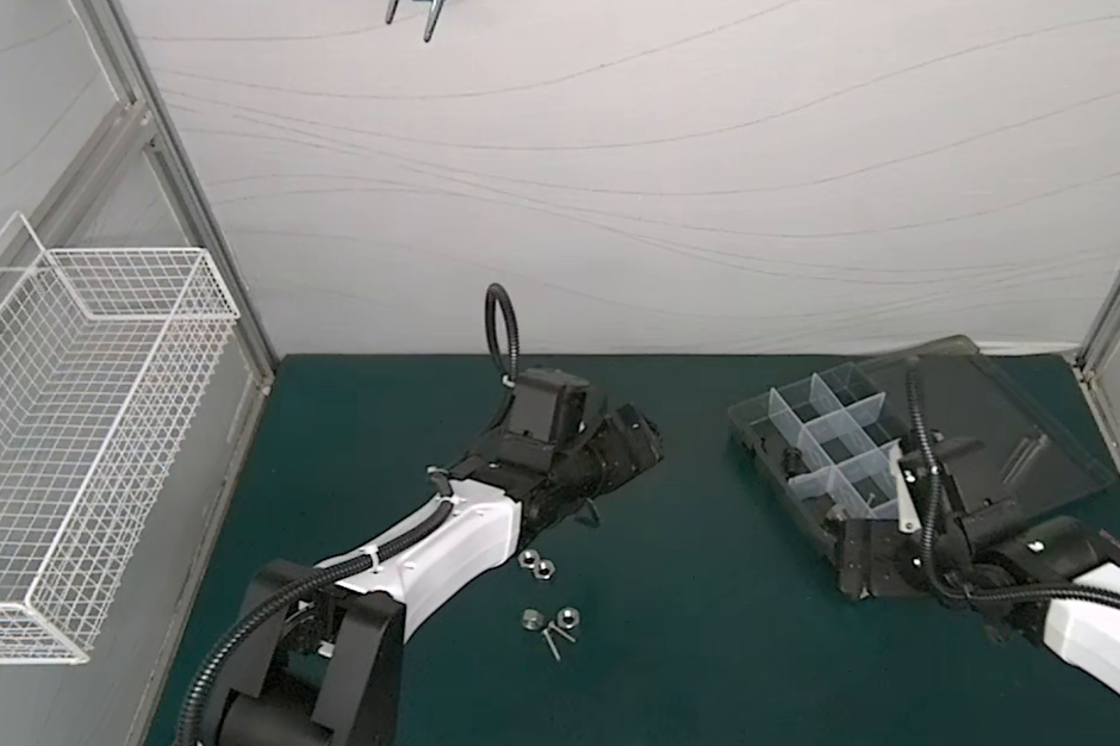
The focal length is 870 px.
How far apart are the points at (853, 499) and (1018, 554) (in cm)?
45.0
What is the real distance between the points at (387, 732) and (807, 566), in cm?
62.5
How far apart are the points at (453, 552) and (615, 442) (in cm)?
28.4
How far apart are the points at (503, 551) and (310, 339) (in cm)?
73.4
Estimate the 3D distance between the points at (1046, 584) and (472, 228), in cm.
80.7
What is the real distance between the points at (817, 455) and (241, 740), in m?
0.75
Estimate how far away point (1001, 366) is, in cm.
123.5
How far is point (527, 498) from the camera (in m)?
0.68
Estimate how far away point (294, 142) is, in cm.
101.0
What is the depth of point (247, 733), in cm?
49.5
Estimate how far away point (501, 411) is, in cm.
75.8
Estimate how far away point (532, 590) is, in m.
1.02
